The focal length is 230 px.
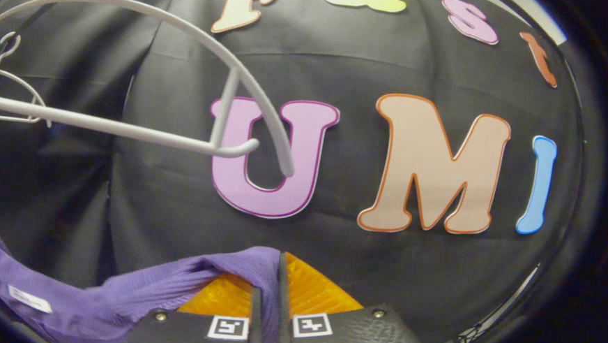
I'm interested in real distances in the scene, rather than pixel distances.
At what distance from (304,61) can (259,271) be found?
462 mm

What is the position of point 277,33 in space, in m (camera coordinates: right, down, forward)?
(-0.051, -0.379, 0.445)

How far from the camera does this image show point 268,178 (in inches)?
17.57

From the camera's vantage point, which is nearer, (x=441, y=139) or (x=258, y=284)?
(x=258, y=284)

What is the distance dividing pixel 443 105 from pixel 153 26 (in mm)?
882

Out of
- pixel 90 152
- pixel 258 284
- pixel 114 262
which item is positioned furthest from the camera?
pixel 114 262

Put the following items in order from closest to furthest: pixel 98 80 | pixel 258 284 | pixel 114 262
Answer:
pixel 258 284
pixel 98 80
pixel 114 262

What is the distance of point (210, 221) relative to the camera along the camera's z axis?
44.4cm

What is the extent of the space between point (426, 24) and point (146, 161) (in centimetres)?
85.5

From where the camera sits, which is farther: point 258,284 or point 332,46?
point 332,46

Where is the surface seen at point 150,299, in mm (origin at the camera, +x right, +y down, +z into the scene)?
(-78, 81, 80)

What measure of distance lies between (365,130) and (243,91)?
0.276 m

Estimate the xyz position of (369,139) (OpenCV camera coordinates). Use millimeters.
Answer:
(127, -67, 407)

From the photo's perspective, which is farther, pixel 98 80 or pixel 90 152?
pixel 90 152

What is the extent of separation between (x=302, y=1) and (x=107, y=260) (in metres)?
1.075

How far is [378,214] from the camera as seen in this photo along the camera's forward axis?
1.340ft

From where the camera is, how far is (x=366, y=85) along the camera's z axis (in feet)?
1.334

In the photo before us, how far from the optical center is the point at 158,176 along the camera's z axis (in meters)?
0.465

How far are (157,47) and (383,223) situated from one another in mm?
815

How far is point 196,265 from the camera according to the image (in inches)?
4.28

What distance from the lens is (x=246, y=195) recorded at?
444mm

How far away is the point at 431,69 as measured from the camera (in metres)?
0.391

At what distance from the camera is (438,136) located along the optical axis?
1.243 ft
